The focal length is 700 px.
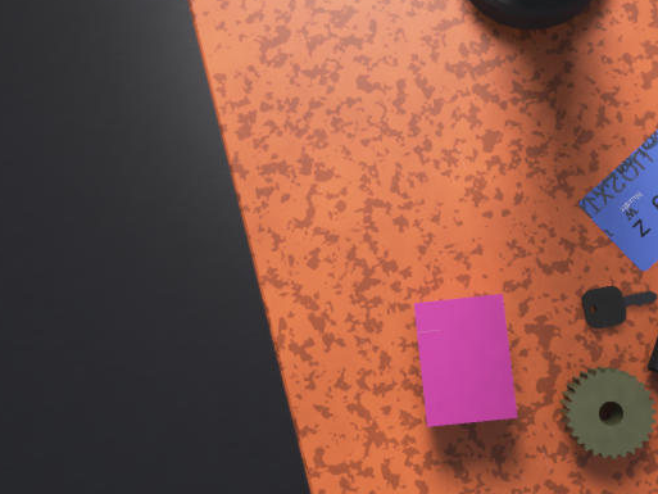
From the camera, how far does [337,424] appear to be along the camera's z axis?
0.397 meters

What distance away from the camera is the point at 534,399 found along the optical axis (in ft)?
1.262

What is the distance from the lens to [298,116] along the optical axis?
0.419 metres

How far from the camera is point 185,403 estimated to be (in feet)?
3.973

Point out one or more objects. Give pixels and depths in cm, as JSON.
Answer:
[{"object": "key", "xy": [611, 306], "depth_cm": 38.1}, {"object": "gear", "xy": [624, 416], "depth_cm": 36.0}, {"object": "block", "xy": [464, 361], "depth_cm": 35.8}]

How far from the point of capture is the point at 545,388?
0.384m

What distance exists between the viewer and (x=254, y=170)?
419 mm

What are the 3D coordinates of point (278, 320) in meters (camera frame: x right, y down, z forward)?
(-0.029, 0.042, 0.408)

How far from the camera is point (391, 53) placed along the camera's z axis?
416mm

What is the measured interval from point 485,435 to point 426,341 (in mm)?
72

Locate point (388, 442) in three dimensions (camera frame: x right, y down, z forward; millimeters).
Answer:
(33, 111, 392)

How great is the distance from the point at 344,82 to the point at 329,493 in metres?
0.238

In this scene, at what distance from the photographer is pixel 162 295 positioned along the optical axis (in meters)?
1.236
